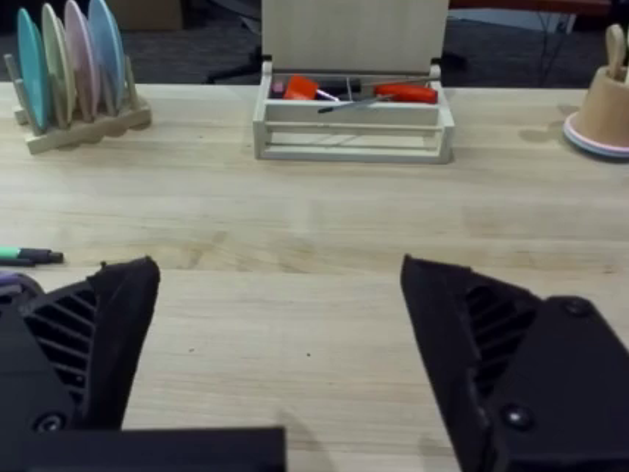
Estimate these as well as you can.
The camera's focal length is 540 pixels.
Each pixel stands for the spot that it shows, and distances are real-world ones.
**Question:** Straight-line distance, the spot at 159,58 to the spot at 563,266? Use a full sentence.
**Answer:** The estimated distance from the spot at 563,266 to the spot at 159,58 is 2.73 m.

**Question:** How far away does the spot at 548,87 sit from the point where this was shot? Use a full sentence.
**Answer:** The photo places the spot at 548,87 at a depth of 2.46 m.

**Question:** what's the real distance the spot at 227,59 to the spot at 551,28
Use a full sentence.
**Answer:** From the spot at 227,59 to the spot at 551,28 it is 1.76 m.

**Question:** Could you estimate how far the spot at 349,216 is from the camera? Use a full sentence.
**Answer:** Looking through the camera, the spot at 349,216 is about 0.45 m away.

**Question:** the spot at 563,266 or the spot at 551,28 nearer to camera
Use a full sentence.
**Answer:** For the spot at 563,266 versus the spot at 551,28, closer to the camera is the spot at 563,266.

**Question:** Quick one: depth of the spot at 227,59? Use a full sentence.
**Answer:** The distance from the camera to the spot at 227,59 is 2.76 m.

